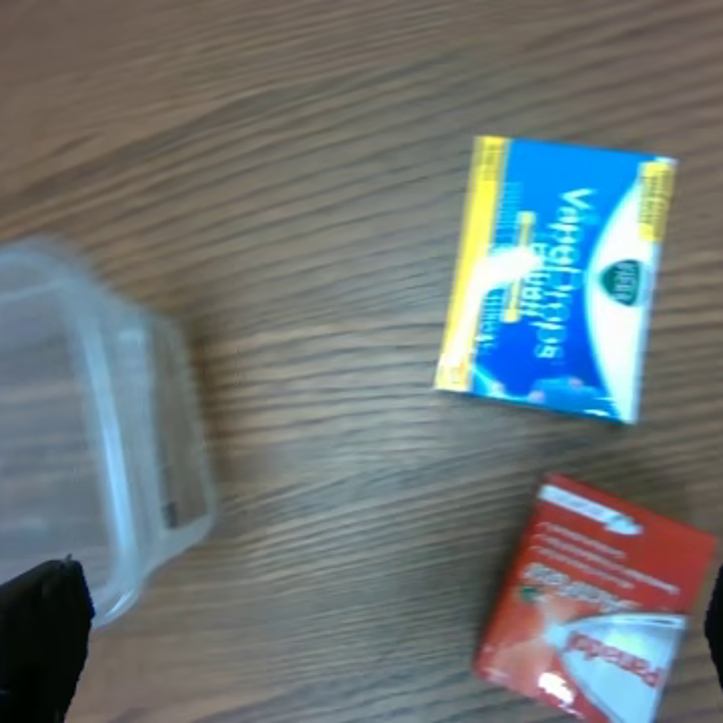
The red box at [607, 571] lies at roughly 10.0 in from the camera.
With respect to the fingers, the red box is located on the right.
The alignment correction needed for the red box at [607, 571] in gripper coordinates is 3.3 in right and 4.3 in down.
